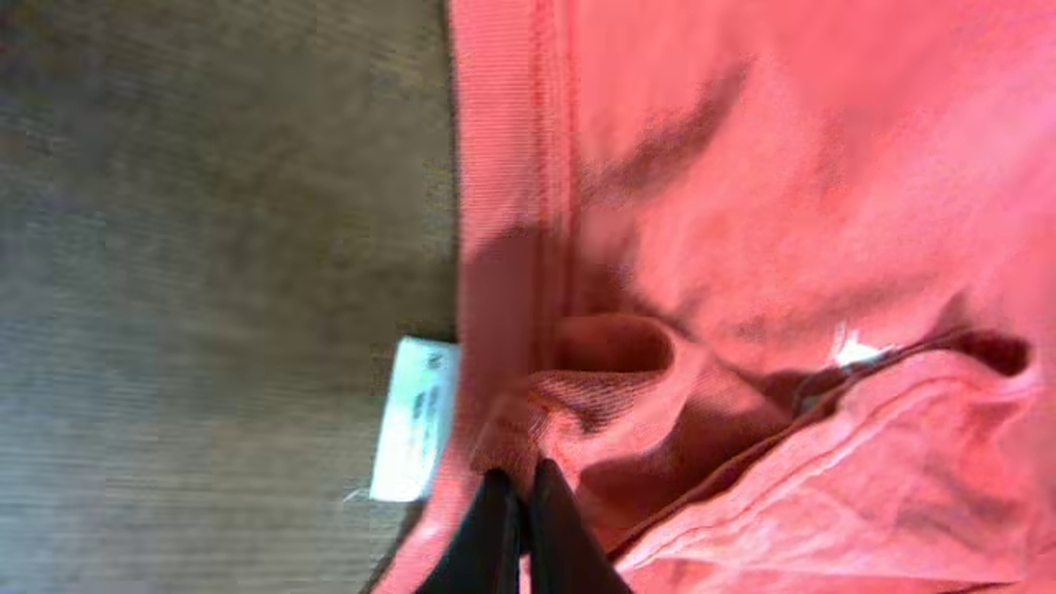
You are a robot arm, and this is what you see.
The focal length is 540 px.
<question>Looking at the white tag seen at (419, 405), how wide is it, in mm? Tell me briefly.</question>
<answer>Around 13 millimetres, I'd say.</answer>
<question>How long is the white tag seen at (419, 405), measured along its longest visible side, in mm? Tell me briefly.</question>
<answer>Around 34 millimetres, longest side.</answer>
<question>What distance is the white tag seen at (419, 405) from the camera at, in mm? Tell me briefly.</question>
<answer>107 millimetres from the camera.</answer>
